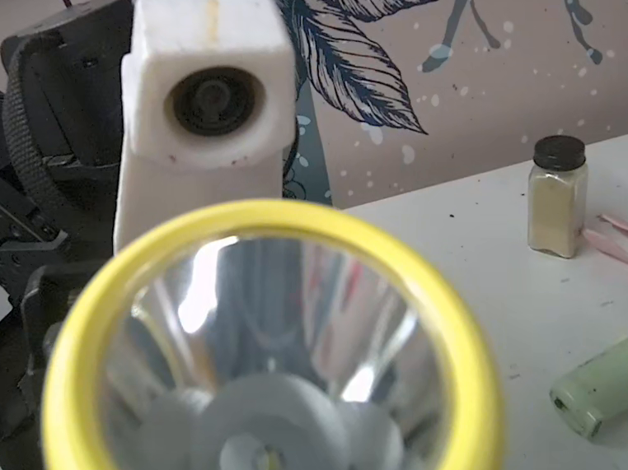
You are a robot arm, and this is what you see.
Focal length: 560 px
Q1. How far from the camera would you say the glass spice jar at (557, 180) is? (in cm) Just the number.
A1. 51.0

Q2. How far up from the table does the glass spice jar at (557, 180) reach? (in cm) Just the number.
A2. 10.3

